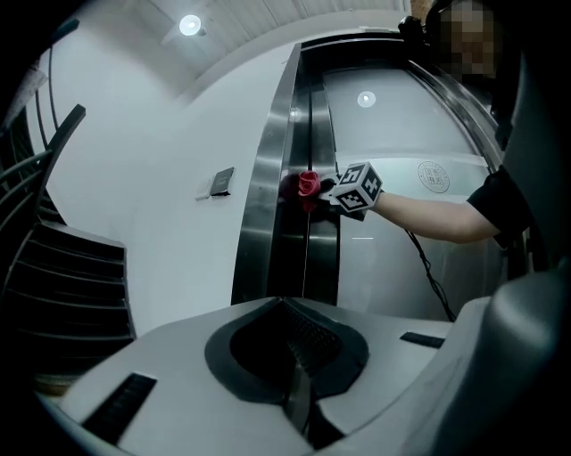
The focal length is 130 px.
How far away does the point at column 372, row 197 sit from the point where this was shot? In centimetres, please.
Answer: 23.1 cm.
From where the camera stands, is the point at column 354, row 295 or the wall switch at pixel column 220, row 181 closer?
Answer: The point at column 354, row 295.
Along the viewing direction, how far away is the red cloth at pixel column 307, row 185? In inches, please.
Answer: 13.8 in.
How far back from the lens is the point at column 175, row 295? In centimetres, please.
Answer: 39.4 cm.
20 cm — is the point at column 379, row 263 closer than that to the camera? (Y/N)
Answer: N.
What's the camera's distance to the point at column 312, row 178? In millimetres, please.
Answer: 351 mm.
